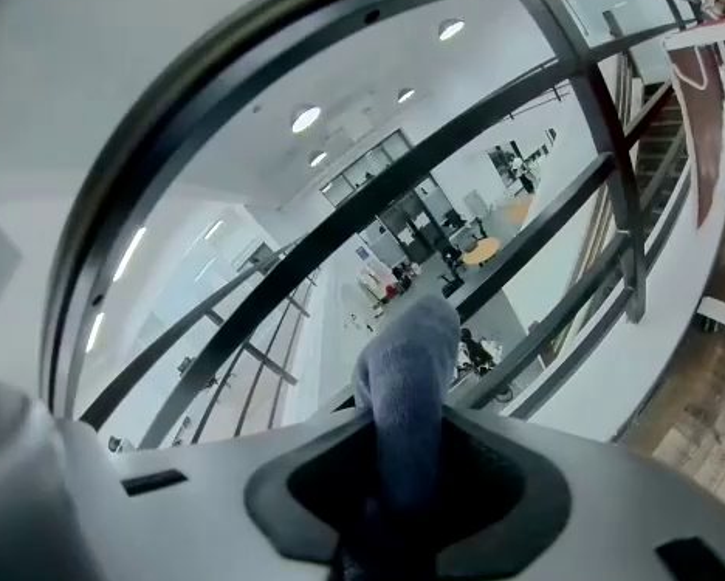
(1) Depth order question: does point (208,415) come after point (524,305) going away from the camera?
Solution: No
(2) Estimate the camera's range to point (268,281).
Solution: About 0.250 metres
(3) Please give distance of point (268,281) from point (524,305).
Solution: About 2.705 metres
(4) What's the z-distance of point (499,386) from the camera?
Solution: About 0.390 metres
